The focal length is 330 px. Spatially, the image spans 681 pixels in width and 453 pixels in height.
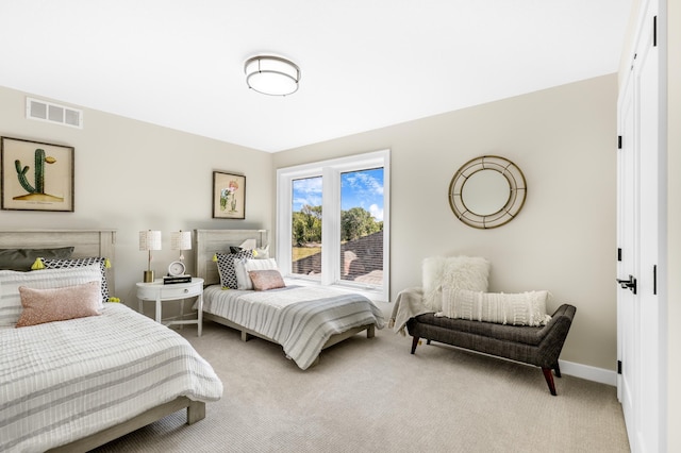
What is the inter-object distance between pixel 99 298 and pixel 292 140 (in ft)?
9.62

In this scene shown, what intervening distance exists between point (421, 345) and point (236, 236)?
2819 millimetres

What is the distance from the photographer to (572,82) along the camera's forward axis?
9.03 feet

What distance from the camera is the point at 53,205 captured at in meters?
3.19

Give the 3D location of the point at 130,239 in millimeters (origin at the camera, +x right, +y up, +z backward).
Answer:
(-2387, -151, -3723)

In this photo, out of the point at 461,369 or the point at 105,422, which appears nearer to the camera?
the point at 105,422

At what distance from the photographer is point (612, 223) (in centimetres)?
259

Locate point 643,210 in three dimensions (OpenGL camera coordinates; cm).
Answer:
(148, 8, -160)

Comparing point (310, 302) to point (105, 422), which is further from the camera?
point (310, 302)

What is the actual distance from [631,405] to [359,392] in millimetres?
1611

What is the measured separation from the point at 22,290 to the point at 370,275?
3328mm

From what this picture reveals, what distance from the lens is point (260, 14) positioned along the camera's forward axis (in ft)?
6.34

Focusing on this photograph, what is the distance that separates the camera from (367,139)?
4129 mm

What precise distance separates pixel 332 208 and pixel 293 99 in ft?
5.88

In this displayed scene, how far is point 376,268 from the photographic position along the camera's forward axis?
14.0 ft

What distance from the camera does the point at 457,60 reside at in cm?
244

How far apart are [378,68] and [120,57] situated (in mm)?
1924

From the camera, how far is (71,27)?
2062 millimetres

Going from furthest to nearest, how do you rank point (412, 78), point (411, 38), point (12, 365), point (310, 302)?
point (310, 302) > point (412, 78) > point (411, 38) > point (12, 365)

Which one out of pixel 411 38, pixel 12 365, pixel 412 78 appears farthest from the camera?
pixel 412 78

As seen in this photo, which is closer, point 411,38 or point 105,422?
point 105,422

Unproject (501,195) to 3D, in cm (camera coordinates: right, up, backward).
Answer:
(153, 30, -311)

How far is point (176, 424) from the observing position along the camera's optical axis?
202 centimetres
